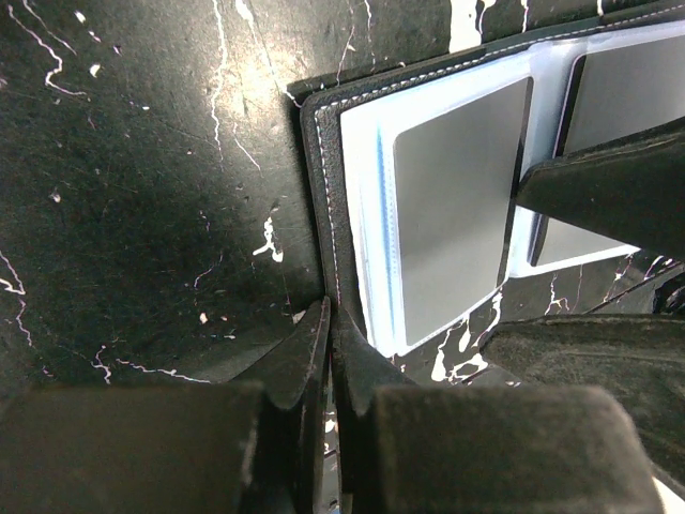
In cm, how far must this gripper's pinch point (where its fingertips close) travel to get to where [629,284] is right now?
22.4

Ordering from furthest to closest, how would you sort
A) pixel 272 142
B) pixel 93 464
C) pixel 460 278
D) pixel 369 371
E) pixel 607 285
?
pixel 607 285
pixel 460 278
pixel 272 142
pixel 369 371
pixel 93 464

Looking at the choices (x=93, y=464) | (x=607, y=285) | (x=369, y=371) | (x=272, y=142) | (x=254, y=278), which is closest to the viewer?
(x=93, y=464)

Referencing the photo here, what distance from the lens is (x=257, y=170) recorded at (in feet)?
0.363

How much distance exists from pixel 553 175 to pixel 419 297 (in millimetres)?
59

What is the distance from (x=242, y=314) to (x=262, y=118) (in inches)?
2.44

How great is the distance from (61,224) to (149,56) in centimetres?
4.3

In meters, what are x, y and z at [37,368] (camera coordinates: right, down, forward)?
(-0.081, 0.030, 0.113)

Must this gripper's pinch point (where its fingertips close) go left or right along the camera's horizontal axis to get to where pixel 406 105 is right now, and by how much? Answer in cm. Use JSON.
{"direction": "right", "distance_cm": 2.0}

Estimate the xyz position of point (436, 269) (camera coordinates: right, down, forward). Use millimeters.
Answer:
(35, 3, 145)

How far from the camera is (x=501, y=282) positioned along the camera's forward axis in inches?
6.82

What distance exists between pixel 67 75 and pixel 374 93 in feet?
0.218

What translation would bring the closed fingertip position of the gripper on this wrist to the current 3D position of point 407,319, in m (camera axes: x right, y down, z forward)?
(0.028, 0.003, 0.002)

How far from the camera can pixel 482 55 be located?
11.8 centimetres

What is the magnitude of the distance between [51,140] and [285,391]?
0.231 ft

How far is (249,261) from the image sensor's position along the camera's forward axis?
125 millimetres

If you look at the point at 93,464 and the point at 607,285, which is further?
the point at 607,285

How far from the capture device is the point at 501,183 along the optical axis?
0.463ft

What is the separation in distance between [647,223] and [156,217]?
0.483 ft

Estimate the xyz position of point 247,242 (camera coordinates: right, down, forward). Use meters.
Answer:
(-0.025, -0.005, 0.121)

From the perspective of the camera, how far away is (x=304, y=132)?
106 millimetres

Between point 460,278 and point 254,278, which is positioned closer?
point 254,278

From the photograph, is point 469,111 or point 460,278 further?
point 460,278

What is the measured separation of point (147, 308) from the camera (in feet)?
0.387

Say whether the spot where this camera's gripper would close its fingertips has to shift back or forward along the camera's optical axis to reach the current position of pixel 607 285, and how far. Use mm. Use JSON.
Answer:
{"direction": "forward", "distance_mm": 103}

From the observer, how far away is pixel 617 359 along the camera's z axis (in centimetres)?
8.3

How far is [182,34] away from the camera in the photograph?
0.087 meters
